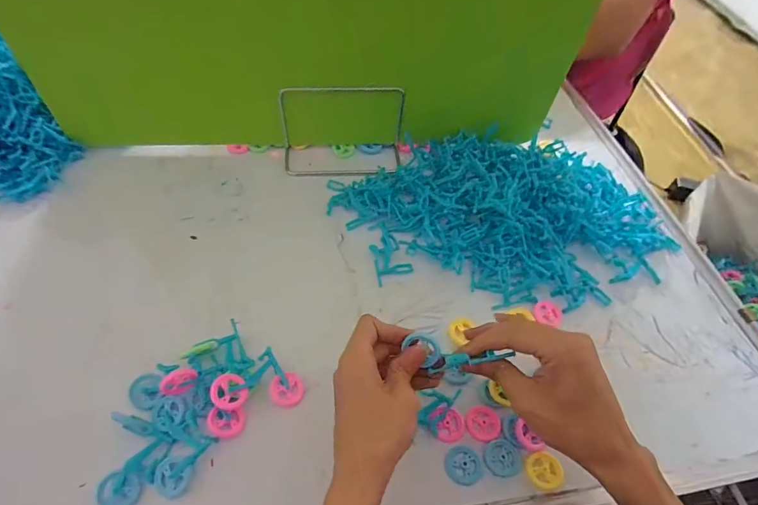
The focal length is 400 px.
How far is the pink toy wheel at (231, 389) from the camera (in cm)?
33.7
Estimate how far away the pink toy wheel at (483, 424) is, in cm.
35.0
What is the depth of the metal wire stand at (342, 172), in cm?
48.8
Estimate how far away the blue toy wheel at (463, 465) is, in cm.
33.4
